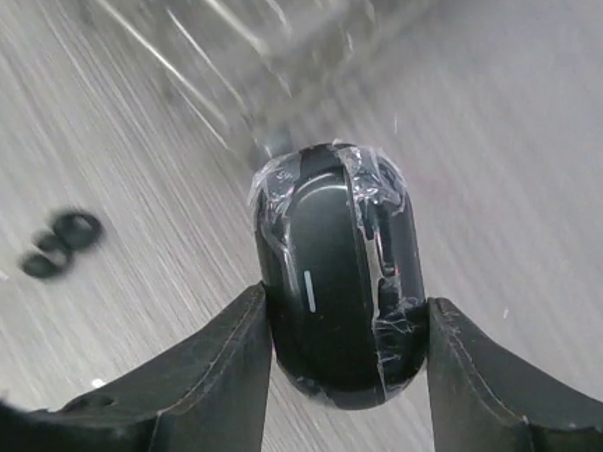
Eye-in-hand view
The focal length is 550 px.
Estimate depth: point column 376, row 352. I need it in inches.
Roughly 5.0 in from the viewpoint.
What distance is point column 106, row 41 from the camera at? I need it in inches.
Roughly 14.6 in.
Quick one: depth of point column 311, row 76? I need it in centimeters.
About 38.9 cm from the camera.
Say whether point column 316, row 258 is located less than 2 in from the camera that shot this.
No
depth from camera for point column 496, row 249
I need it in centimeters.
Point column 496, row 249 sits about 38.2 cm away.
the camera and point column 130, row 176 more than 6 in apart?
Yes
